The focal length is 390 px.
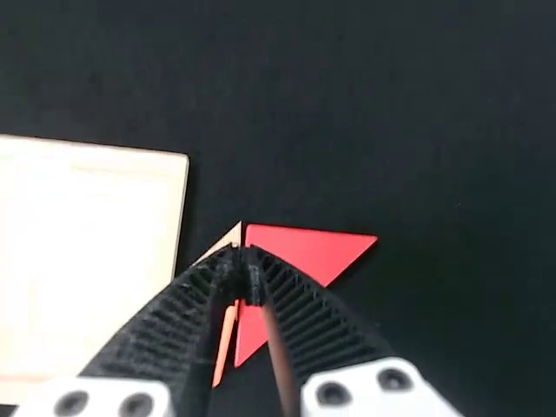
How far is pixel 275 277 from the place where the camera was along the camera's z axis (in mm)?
117

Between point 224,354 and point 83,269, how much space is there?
8.0 centimetres

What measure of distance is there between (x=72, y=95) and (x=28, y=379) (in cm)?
14.1

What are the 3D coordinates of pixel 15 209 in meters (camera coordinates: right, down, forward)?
(-0.127, 0.004, 0.195)

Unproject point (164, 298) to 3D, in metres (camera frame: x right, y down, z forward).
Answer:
(-0.028, 0.024, 0.101)

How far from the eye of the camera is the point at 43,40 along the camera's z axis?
21.4 centimetres

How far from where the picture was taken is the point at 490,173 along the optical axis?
0.23 m

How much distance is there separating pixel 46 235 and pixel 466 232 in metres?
0.22

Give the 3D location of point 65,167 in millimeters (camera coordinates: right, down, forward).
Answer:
(-104, -18, 199)

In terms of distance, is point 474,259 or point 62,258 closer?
point 62,258

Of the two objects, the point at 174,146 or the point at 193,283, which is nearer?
the point at 193,283

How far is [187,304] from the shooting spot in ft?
0.33

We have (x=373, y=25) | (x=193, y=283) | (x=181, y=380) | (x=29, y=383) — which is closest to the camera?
(x=181, y=380)

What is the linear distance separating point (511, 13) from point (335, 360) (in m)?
0.27

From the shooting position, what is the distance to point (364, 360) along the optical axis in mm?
85

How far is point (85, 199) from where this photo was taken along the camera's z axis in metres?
0.20

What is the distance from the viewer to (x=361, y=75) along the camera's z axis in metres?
0.23

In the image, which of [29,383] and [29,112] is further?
[29,112]

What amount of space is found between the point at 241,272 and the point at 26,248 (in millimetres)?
128

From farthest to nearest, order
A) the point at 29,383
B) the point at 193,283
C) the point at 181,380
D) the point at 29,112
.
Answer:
the point at 29,112, the point at 29,383, the point at 193,283, the point at 181,380

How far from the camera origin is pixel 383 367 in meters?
0.08

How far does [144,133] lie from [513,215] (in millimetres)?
210

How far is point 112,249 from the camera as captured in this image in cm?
19.6
